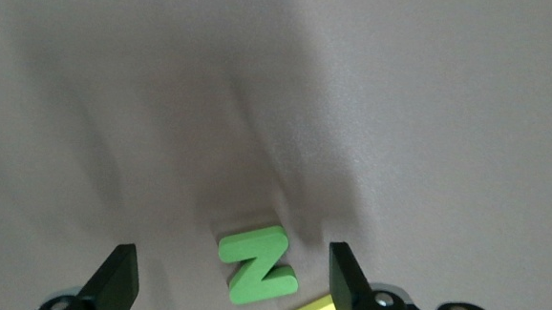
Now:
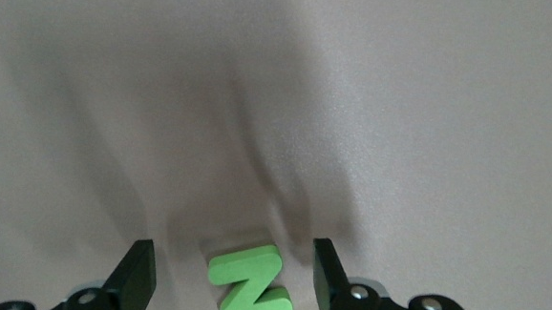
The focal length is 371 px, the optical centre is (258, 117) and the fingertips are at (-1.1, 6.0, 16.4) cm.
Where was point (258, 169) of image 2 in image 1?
[264, 155]
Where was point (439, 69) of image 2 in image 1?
[439, 59]
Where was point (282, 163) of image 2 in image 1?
[288, 148]
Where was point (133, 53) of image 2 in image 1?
[145, 45]
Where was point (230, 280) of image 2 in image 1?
[239, 259]
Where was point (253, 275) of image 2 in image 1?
[260, 253]
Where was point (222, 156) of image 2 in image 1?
[228, 144]
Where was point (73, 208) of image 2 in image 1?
[82, 195]
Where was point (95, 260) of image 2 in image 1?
[103, 244]
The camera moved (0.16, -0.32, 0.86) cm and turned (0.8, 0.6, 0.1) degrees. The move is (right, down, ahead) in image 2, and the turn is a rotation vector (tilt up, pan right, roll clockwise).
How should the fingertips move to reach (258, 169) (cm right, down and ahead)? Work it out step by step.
Match in image 1: (264, 155)
Lens distortion: small
With the camera's turn undone = (264, 155) rotated by (-0.8, -0.6, -0.1) degrees = (260, 160)
Parallax in y = 160 - 169 = -9 px, too small to triangulate
Estimated depth ~ 15.6 cm
Right of the camera = (x - centre x) * depth / focal length = (258 - 258) * 15.6 / 371 = 0.0 cm
Down from the camera = (y - centre y) * depth / focal length = (169 - 117) * 15.6 / 371 = 2.2 cm
Offset = (right, down, depth) - fingertips = (0.0, 2.2, 15.6) - (-1.1, 6.0, 16.4) = (1.1, -3.8, -0.8) cm
Between the fingers? no
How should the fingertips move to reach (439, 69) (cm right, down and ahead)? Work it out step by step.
Match in image 1: (439, 59)
Lens distortion: small
With the camera's turn undone = (439, 59) rotated by (-0.8, -0.6, -0.1) degrees = (434, 64)
Parallax in x = 434 - 439 = -5 px, too small to triangulate
Estimated depth ~ 15.5 cm
Right of the camera ~ 7.7 cm
Down from the camera ~ -2.1 cm
Offset = (right, down, depth) - fingertips = (7.7, -2.1, 15.5) - (-1.1, 6.0, 16.4) = (8.8, -8.1, -0.9) cm
Between the fingers? no
